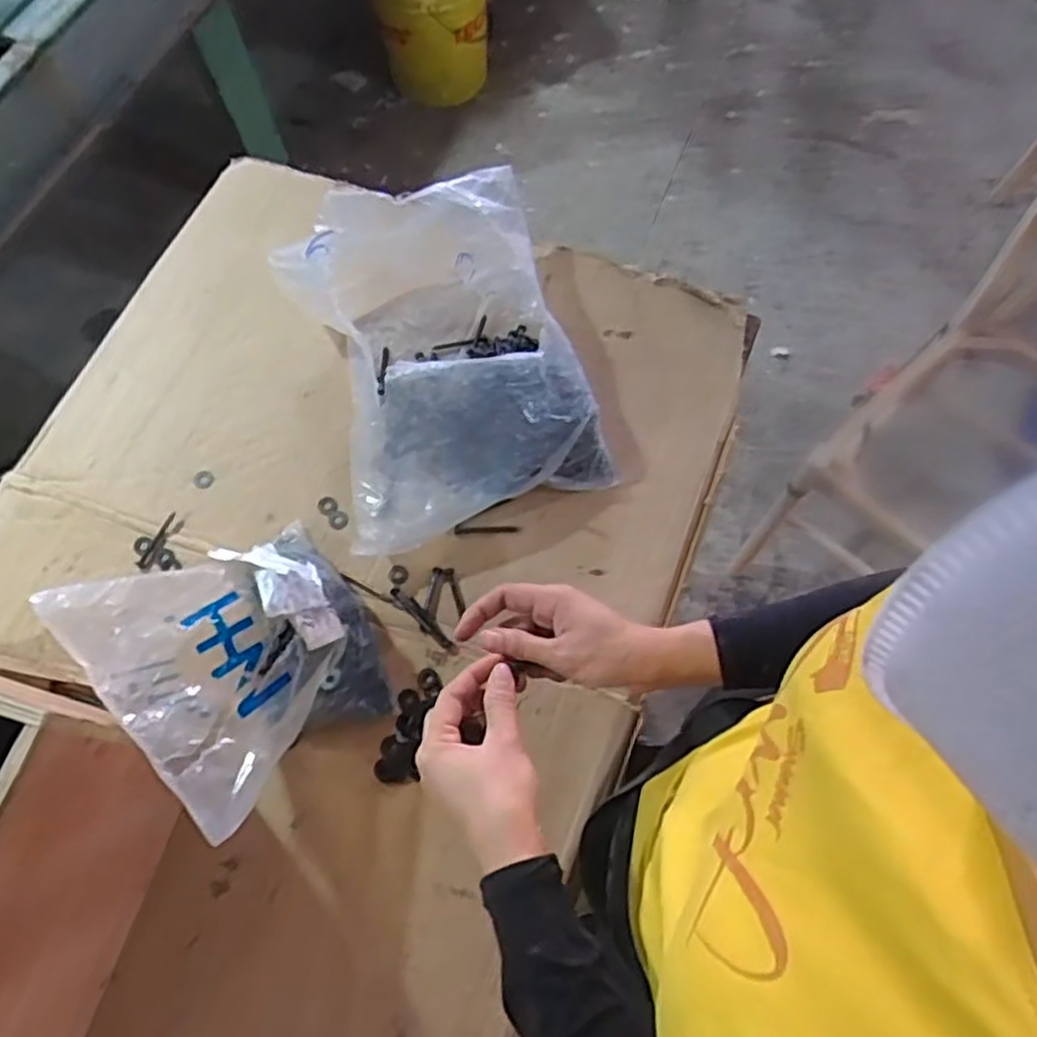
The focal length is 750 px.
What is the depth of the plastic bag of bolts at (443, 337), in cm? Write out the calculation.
Edge pixels: (340, 187), (441, 536)
Physical span: about 35.0 cm
Apparent span = sqrt((441 - 340)^2 + (536 - 187)^2) = 363 px
Distance = focal length * physical span / apparent span = 750 * 35.0 / 363 = 72.3 cm
